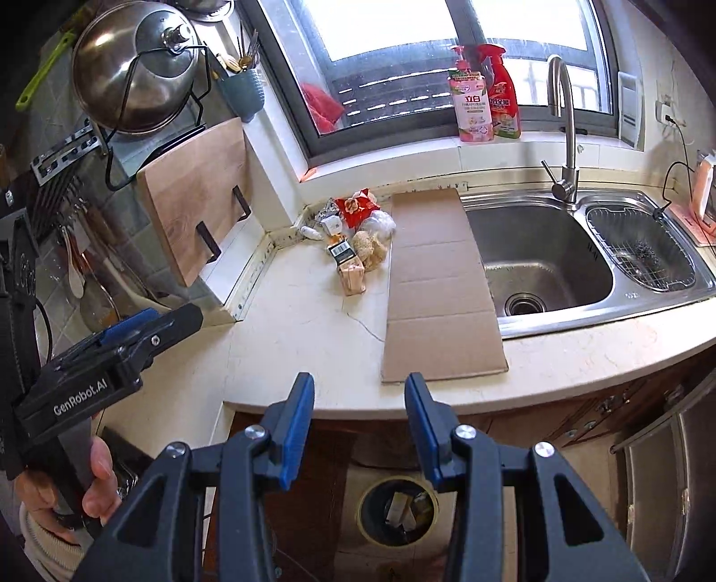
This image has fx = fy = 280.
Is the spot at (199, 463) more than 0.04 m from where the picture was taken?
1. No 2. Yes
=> 2.
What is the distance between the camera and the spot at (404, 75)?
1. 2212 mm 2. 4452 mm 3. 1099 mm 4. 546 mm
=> 4.
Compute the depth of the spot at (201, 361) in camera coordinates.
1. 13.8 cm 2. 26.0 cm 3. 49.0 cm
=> 3.
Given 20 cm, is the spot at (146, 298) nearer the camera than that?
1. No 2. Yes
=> 1.
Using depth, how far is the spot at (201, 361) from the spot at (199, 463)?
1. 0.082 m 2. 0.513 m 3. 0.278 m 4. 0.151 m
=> 2.
